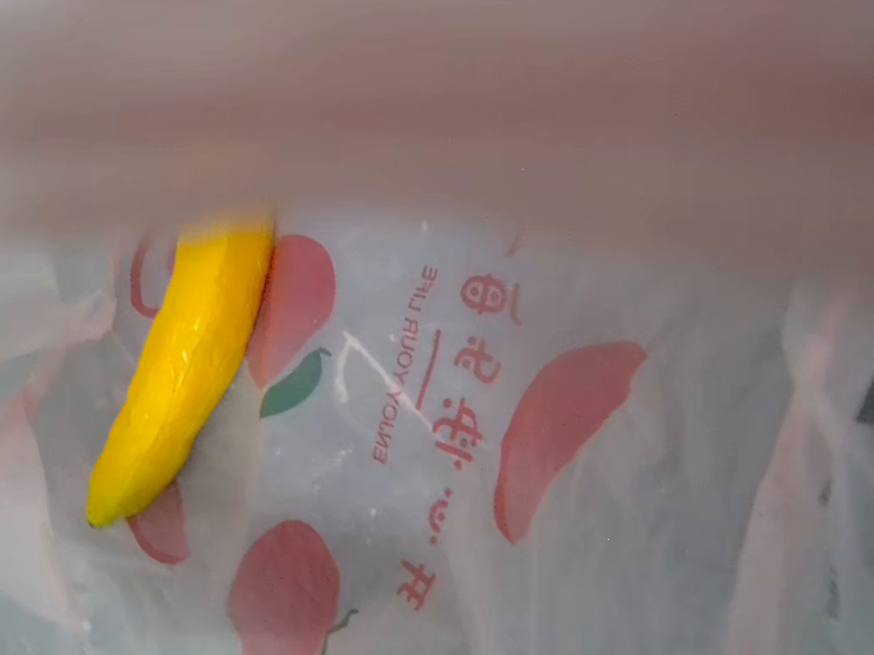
The yellow banana is approximately 3.5 centimetres in width.
In the real world, the longest dimension of the yellow banana is about 11.9 centimetres.
The yellow banana sits 21.8 centimetres from the camera.
